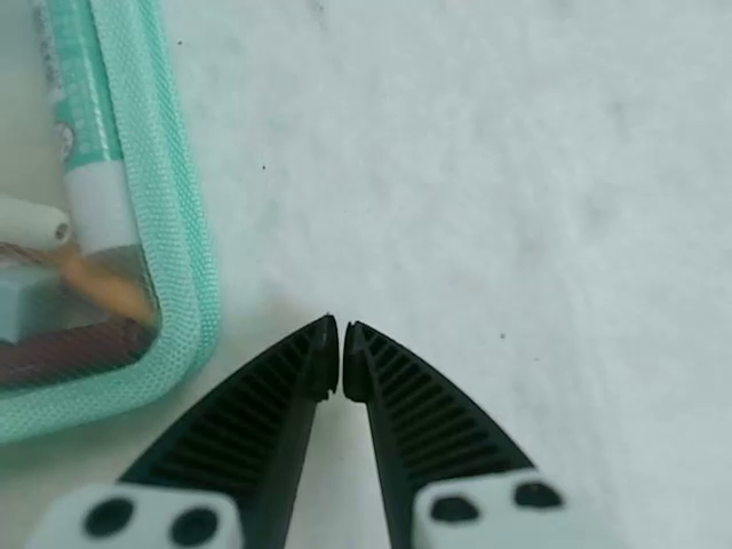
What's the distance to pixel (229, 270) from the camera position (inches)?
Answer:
6.4 in.
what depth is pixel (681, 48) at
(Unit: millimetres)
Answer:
175 mm.
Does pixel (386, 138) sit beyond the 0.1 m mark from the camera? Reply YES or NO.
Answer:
YES.
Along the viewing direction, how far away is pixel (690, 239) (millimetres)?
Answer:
168 mm.
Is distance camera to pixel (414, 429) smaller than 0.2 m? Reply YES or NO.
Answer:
YES.
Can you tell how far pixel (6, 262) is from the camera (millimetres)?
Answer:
133 mm.
